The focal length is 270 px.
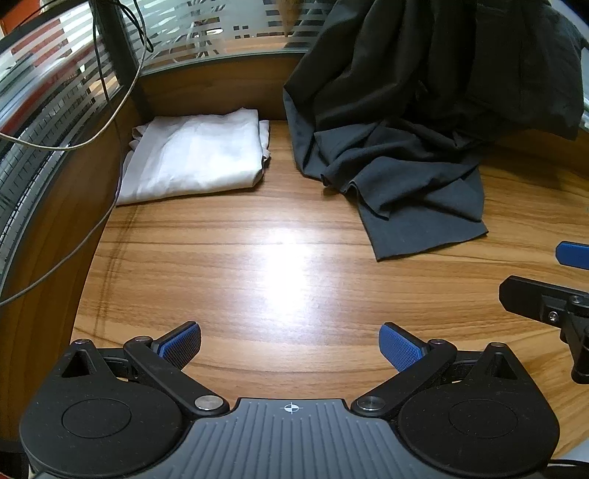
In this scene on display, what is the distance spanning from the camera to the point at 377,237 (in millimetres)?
317

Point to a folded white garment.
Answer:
(194, 158)

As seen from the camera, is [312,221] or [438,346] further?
[312,221]

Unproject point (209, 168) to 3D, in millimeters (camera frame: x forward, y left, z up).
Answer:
(358, 119, 116)

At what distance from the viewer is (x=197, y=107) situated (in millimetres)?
419

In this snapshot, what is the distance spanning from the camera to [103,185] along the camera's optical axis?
34.6cm

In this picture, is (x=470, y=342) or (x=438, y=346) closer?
(x=438, y=346)

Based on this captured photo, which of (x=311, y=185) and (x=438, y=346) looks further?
(x=311, y=185)

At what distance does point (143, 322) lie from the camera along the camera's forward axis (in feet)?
0.909

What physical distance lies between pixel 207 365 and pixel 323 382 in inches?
4.63

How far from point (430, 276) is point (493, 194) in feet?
0.692

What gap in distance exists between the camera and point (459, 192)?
0.327 meters

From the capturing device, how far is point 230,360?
25.8 cm

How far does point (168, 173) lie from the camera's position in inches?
13.96

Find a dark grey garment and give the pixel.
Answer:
(405, 140)

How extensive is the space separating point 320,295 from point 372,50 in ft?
0.999

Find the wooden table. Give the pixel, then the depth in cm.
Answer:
[257,265], 31.0 cm

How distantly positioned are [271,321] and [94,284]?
0.834 ft

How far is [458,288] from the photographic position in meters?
0.284

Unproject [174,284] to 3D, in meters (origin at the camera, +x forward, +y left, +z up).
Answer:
(0.301, 0.142, -0.038)
